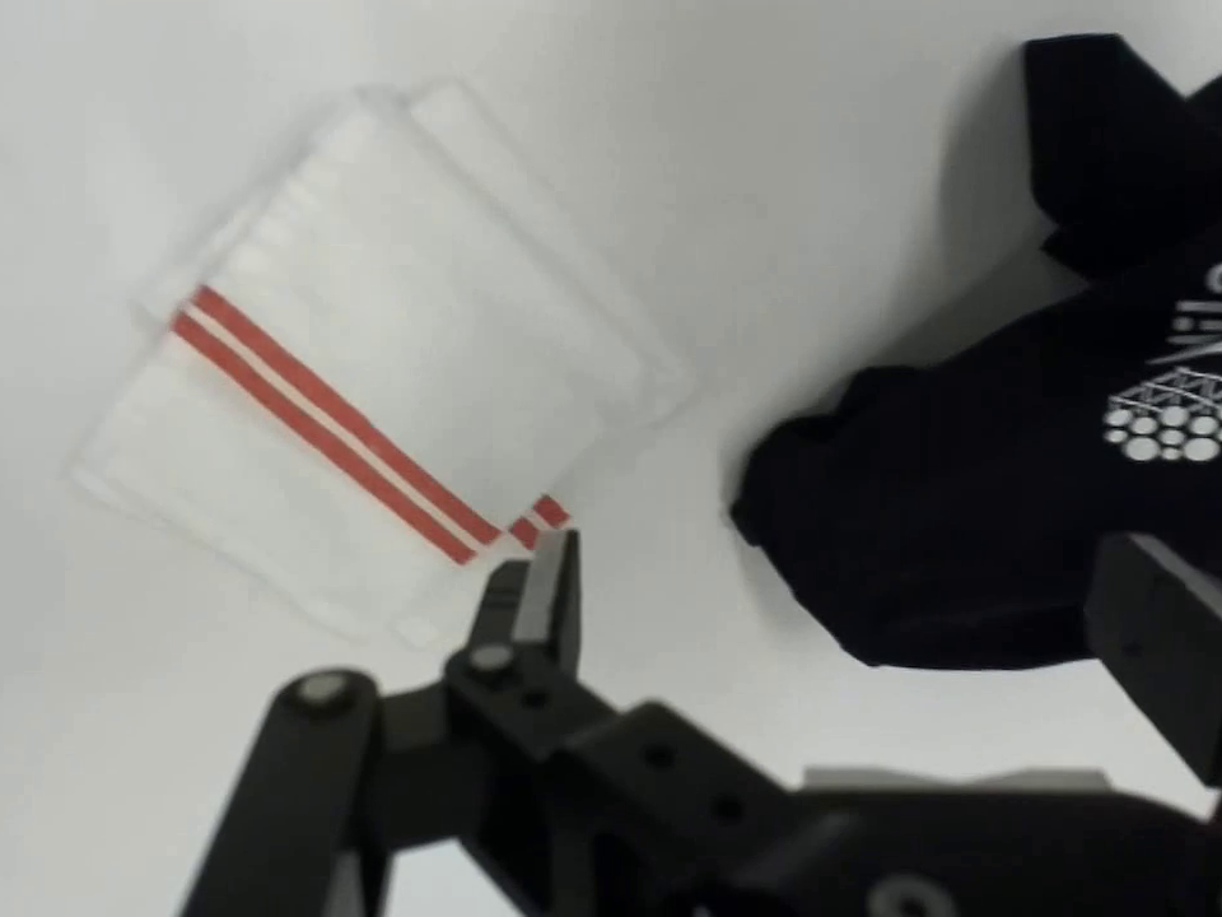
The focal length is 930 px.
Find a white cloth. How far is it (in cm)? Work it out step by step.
Position in the image: (409, 354)
Opposite edges: (219, 230), (503, 527)
Size in the image = √((503 - 219)² + (527 - 230)²) = 411 px
Physical size ≈ 14.7 cm
Depth = focal length · physical size / size in the image = 930 · 14.7 / 411 = 33.3 cm
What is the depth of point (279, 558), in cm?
36.9
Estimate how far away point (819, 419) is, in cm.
37.3
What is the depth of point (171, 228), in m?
0.314
